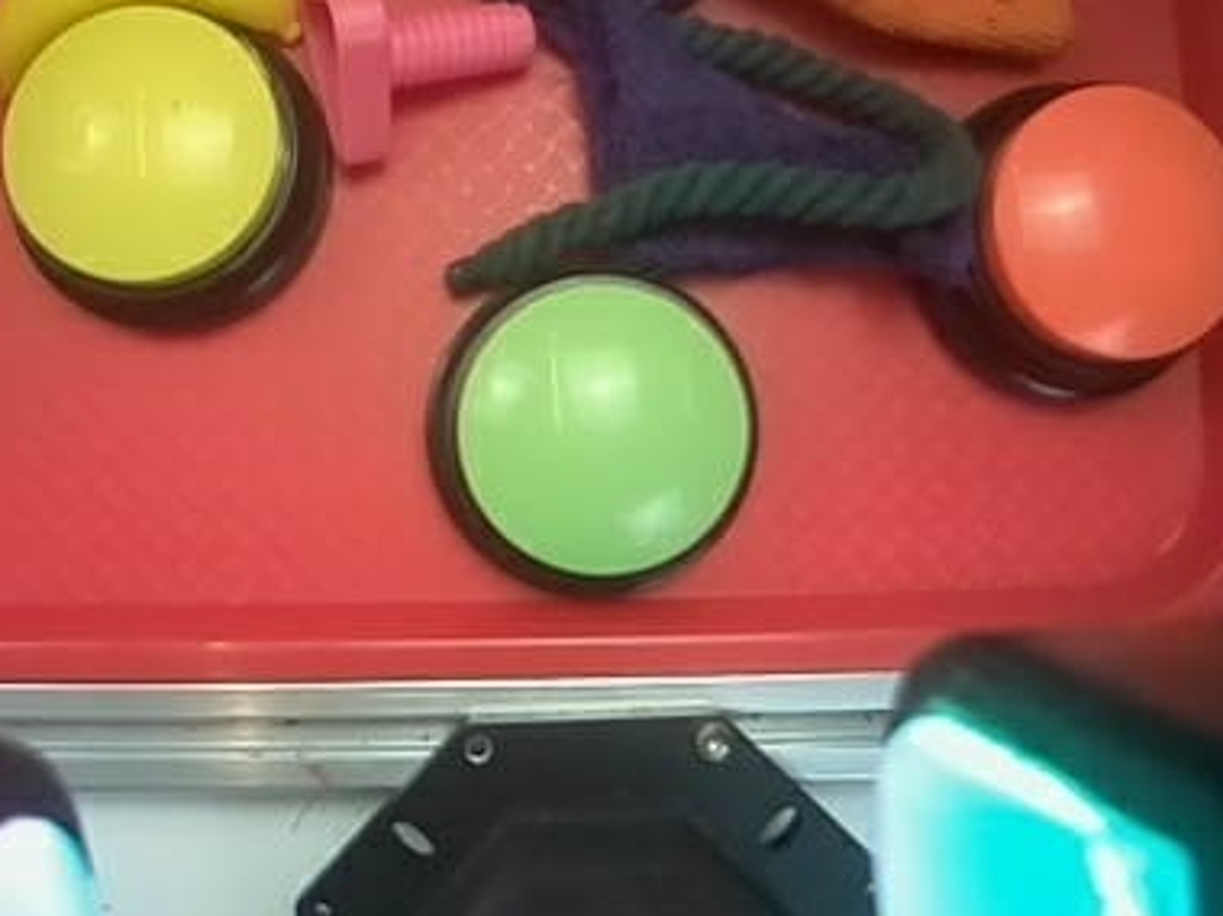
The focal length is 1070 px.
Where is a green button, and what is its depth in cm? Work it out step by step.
Pixel: (595, 430)
Edges: (430, 433), (756, 433)
Size in pixels = 756 - 430 = 326 px
True size ≈ 8.3 cm
Depth = focal length × true size / size in pixels = 1070 × 8.3 / 326 = 27.2 cm
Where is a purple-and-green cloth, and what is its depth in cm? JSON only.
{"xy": [682, 127], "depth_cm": 28.2}
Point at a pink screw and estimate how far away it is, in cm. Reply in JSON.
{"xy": [404, 56], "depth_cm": 27.8}
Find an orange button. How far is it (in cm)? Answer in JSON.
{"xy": [1118, 227], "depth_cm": 26.3}
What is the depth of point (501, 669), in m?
0.290
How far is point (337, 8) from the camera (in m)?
0.259
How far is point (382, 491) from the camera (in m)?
0.298
